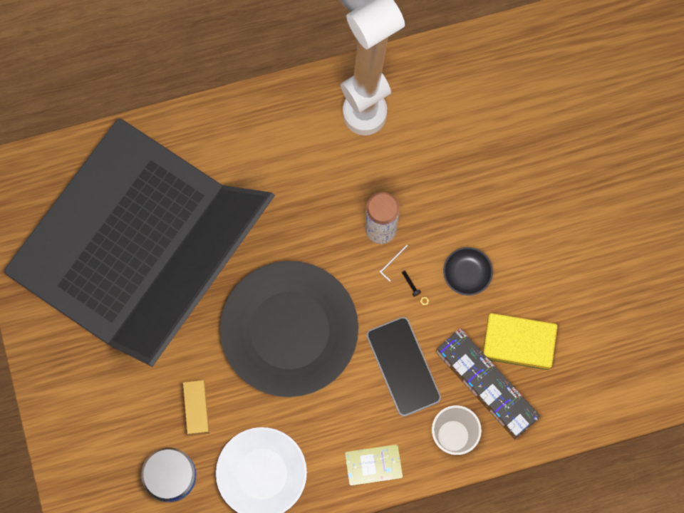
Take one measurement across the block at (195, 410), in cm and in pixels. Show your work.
Actual size: about 8.6 cm
Edges: (193, 381), (198, 434)
Size in pixels = sqrt((198 - 193)^2 + (434 - 381)^2) = 53 px
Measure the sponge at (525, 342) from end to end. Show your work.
Actual size: about 11.2 cm
Edges: (485, 335), (553, 347)
Size in pixels = sqrt((553 - 485)^2 + (347 - 335)^2) = 69 px
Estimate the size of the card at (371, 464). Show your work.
Actual size: about 8.5 cm
Edges: (348, 468), (400, 461)
Size in pixels = sqrt((400 - 348)^2 + (468 - 461)^2) = 52 px
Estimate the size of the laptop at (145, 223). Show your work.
Actual size: about 32.8 cm
Edges: (75, 322), (189, 163)
Size in pixels = sqrt((189 - 75)^2 + (322 - 163)^2) = 196 px
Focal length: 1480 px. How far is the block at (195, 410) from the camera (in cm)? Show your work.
Distance = focal length * actual size / size in pixels = 1480 * 8.6 / 53 = 240.2 cm
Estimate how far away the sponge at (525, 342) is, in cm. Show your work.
Distance = focal length * actual size / size in pixels = 1480 * 11.2 / 69 = 240.2 cm
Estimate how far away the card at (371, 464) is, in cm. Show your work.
Distance = focal length * actual size / size in pixels = 1480 * 8.5 / 52 = 241.9 cm
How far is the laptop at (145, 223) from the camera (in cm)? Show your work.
Distance = focal length * actual size / size in pixels = 1480 * 32.8 / 196 = 247.7 cm
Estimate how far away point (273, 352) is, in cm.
242.3
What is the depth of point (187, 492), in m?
2.349
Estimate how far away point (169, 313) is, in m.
2.304
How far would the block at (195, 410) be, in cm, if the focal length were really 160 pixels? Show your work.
Distance = focal length * actual size / size in pixels = 160 * 8.6 / 53 = 26.0 cm
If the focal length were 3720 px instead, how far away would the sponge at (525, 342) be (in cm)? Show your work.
Distance = focal length * actual size / size in pixels = 3720 * 11.2 / 69 = 603.8 cm
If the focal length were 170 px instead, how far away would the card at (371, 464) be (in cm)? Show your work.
Distance = focal length * actual size / size in pixels = 170 * 8.5 / 52 = 27.8 cm
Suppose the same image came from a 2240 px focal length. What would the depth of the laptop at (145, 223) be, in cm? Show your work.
Distance = focal length * actual size / size in pixels = 2240 * 32.8 / 196 = 374.9 cm
